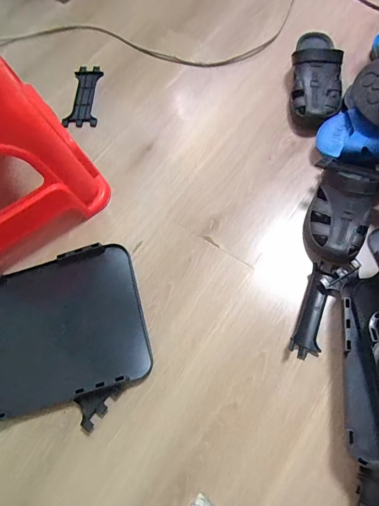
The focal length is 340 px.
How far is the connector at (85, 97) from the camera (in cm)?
73.1
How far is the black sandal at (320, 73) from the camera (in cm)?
67.5
